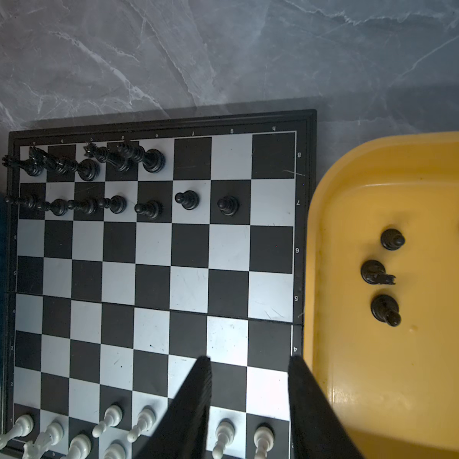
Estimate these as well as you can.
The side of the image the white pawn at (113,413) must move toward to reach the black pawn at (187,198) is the right.
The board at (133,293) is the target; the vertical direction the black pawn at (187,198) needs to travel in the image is down.
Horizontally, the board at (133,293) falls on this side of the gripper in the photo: left
